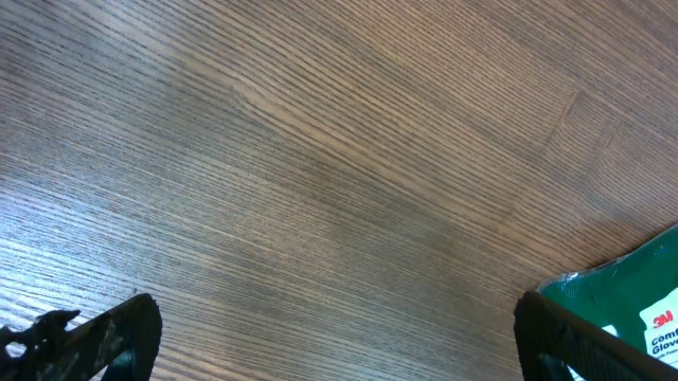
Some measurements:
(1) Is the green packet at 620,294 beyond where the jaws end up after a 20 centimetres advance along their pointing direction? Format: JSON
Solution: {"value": false}
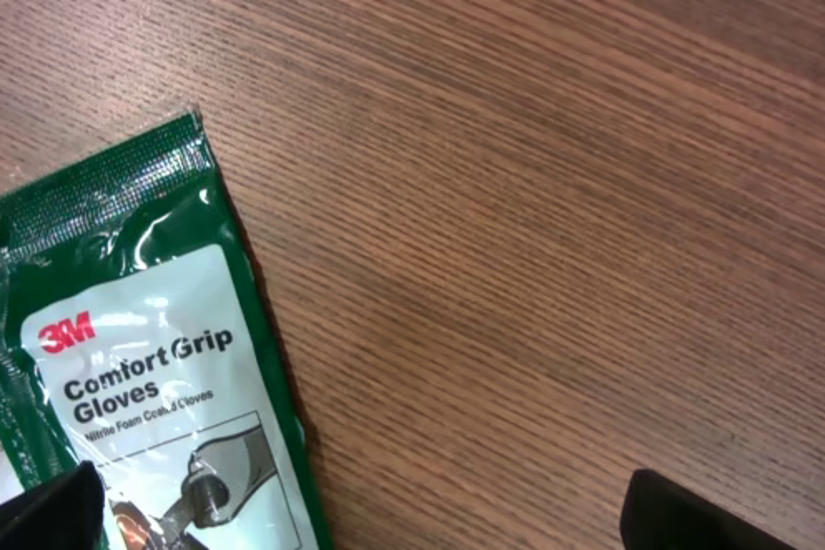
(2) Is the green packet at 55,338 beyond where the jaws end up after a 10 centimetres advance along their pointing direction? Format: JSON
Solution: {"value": false}
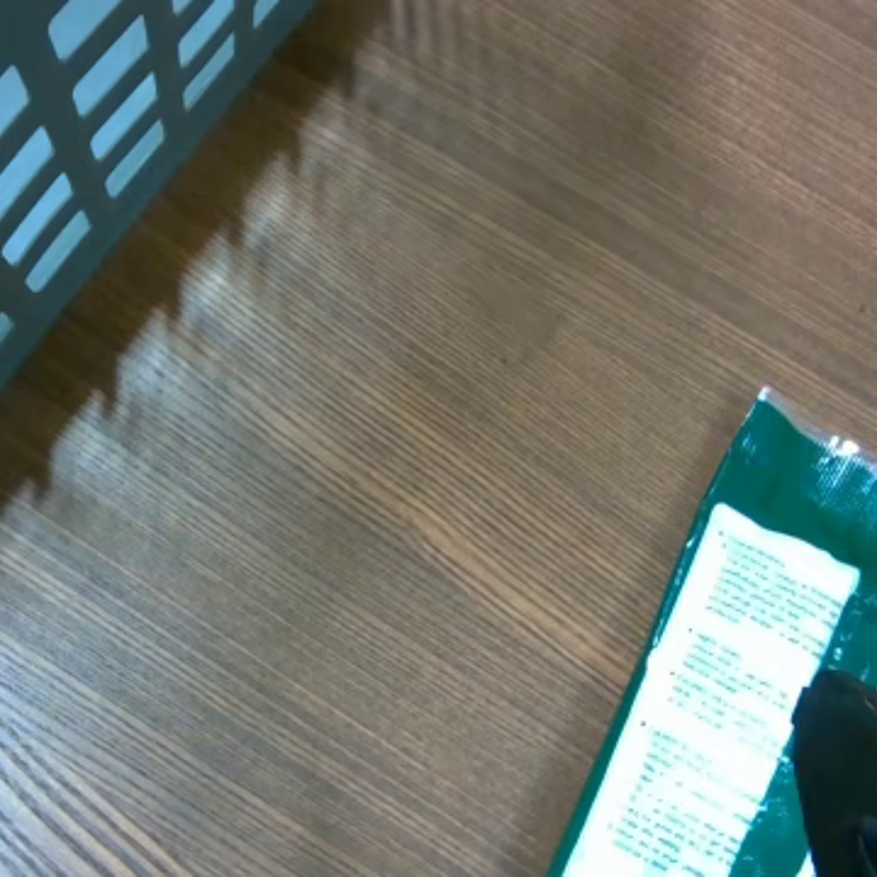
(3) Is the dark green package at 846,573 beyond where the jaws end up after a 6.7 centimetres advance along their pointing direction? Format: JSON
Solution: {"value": true}
